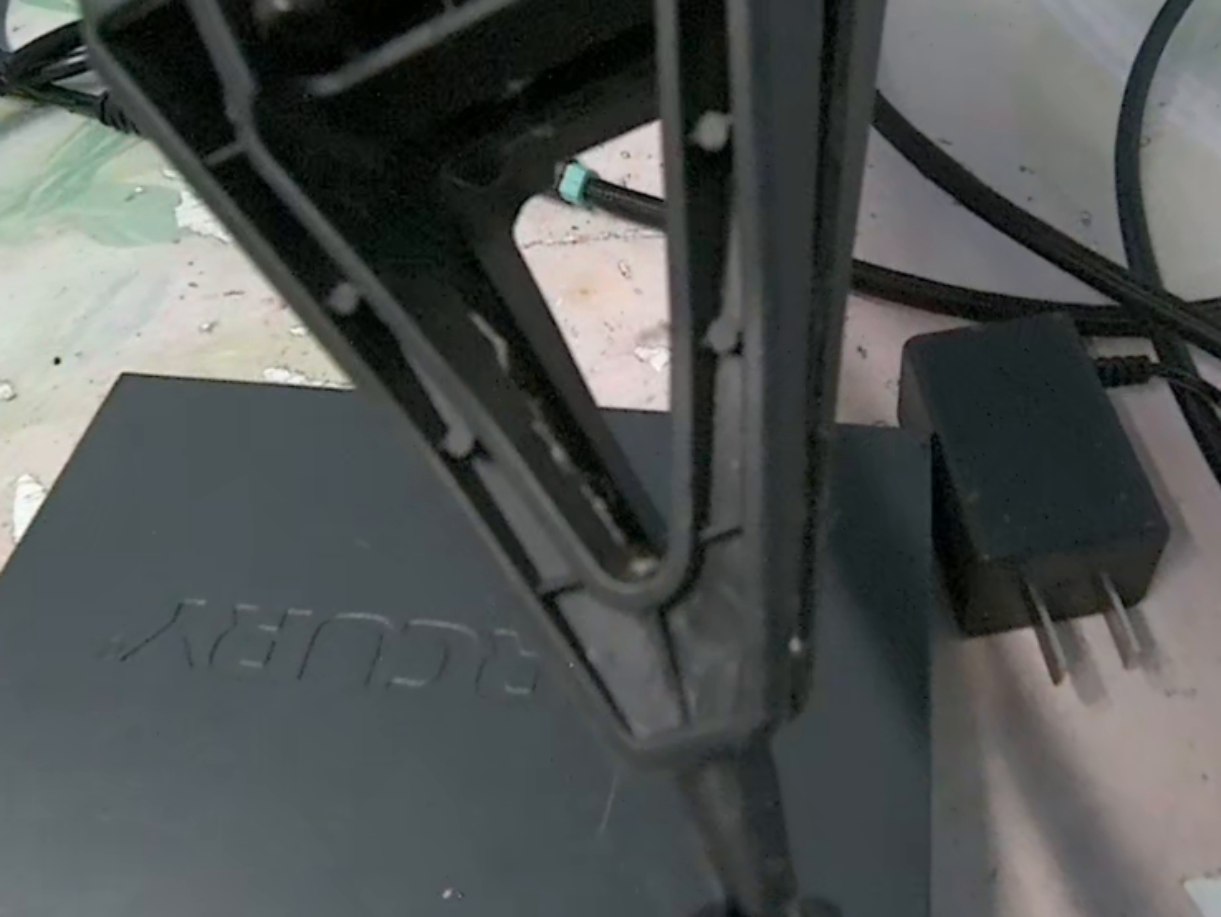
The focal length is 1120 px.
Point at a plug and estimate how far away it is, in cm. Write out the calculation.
Position in the image: (1049, 515)
Opposite edges: (936, 527), (1146, 471)
Size in the image = √((1146 − 936)² + (527 − 471)²) = 217 px
Real size ≈ 3.8 cm
Depth = focal length × real size ÷ size in the image = 1120 × 3.8 ÷ 217 = 19.6 cm
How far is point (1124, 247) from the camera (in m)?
0.262
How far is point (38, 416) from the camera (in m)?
0.246
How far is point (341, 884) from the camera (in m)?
0.160
